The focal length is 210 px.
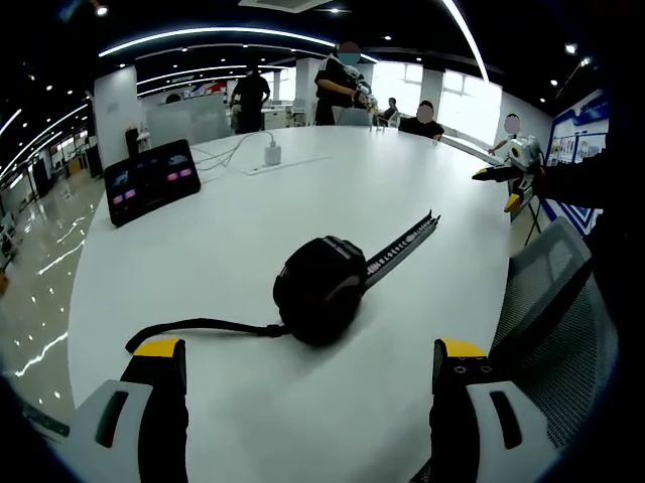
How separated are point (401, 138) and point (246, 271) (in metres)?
1.476

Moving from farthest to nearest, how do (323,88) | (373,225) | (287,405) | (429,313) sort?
(323,88)
(373,225)
(429,313)
(287,405)

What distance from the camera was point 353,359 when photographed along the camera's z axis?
180 millimetres

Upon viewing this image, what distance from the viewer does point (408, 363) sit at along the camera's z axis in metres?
0.180

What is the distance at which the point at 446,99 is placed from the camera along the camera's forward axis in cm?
351.4

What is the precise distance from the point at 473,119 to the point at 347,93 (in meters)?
4.303

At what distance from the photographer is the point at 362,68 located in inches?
180.10

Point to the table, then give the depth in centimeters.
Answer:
[343, 186], 48.1 centimeters

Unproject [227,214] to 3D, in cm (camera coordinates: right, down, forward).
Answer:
(-16.3, -5.6, 35.8)

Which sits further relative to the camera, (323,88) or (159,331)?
(323,88)

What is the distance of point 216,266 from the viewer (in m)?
0.260

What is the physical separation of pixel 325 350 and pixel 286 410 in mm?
69

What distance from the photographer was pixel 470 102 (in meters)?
3.112

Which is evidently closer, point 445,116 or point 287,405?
point 287,405

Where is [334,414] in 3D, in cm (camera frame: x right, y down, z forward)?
(1.4, 14.2, 13.8)

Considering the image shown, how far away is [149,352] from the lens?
6.8cm

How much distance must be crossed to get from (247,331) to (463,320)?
0.846 feet

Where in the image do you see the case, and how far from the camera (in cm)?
[320, 288], 15.3 cm

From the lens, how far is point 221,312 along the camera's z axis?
207 mm
